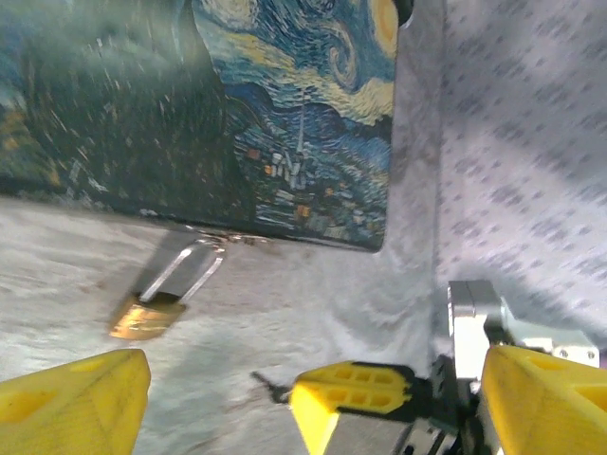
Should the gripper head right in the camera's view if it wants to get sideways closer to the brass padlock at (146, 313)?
No
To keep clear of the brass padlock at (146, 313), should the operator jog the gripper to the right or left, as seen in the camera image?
Right
